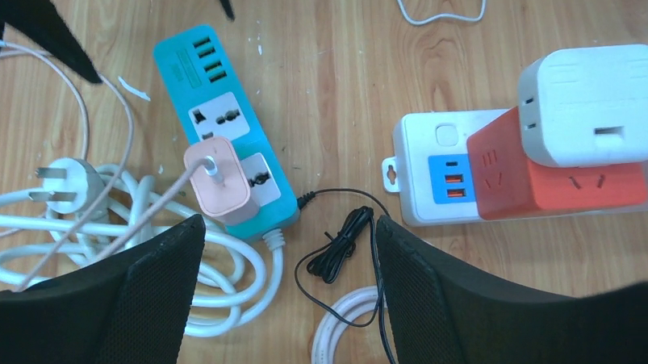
In the camera's view, should the gripper head left or right to get from the white plug at (583, 87) to the long white power strip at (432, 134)?
A: right
B: left
B
If the white plug at (583, 87) slid a bit leftward in the camera's view, would the room between it and the gripper become smaller or larger?
A: smaller
B: larger
A
Suppose both were swapped for identical balls at the same spots. Which ball would appear tinier, the white plug at (583, 87) or the long white power strip?
A: the white plug
B: the long white power strip
B
Is a small leftward camera yaw a good way to centre the long white power strip?
A: no
B: yes
A
If the camera faces along -z, as in OpenGL, which would have the smaller z coordinate, the long white power strip or the white plug at (583, 87)?
A: the long white power strip
B: the white plug
A
